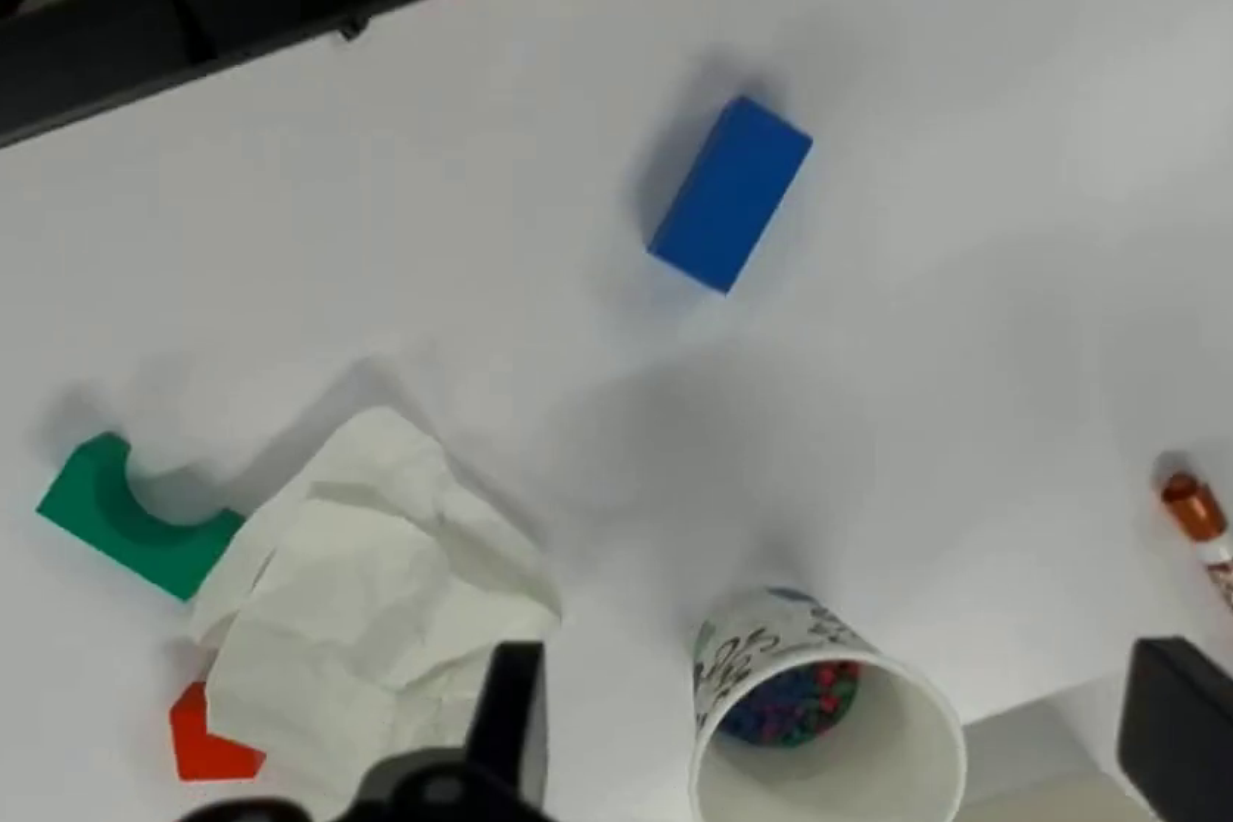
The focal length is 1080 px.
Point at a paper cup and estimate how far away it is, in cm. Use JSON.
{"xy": [831, 774], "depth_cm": 40.4}
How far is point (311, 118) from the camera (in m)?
0.385
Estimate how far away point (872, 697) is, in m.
0.411
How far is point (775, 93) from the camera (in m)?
0.392
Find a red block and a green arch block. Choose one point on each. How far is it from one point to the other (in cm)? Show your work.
Red block: at (206, 744), depth ≈ 41.5 cm
Green arch block: at (139, 526), depth ≈ 39.9 cm
Difference in the image plane ≈ 8.6 cm
Depth difference = 41.5 - 39.9 = 1.6 cm
Straight-line distance = sqrt(difference in the image plane^2 + depth difference^2) = sqrt(8.6^2 + 1.6^2) = 8.7 cm
